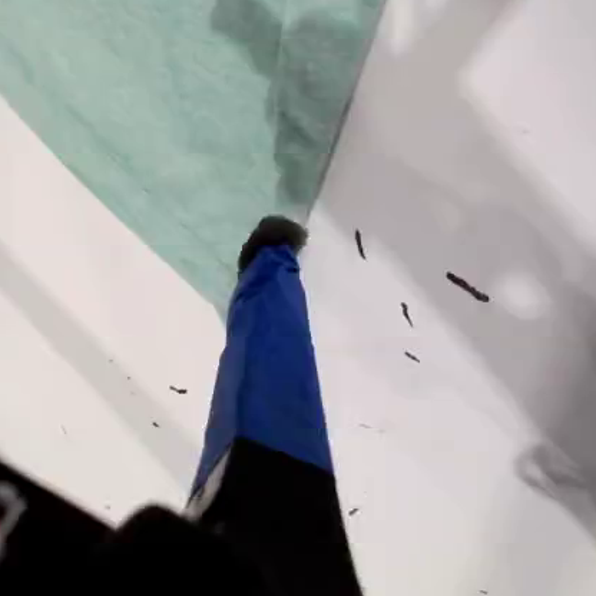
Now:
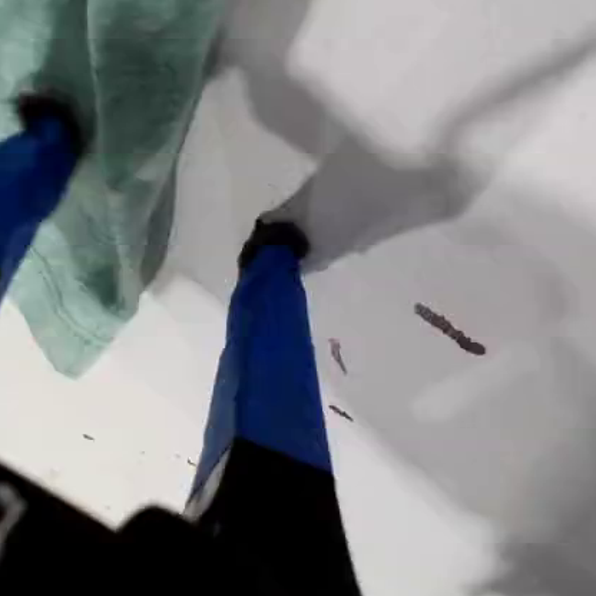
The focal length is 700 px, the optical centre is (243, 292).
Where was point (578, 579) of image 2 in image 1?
out of view
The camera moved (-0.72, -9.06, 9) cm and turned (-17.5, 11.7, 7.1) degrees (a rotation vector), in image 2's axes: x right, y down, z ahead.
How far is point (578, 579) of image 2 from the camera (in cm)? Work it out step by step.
Same point in image 1: out of view, so can't triangulate
Depth ≈ 16.3 cm
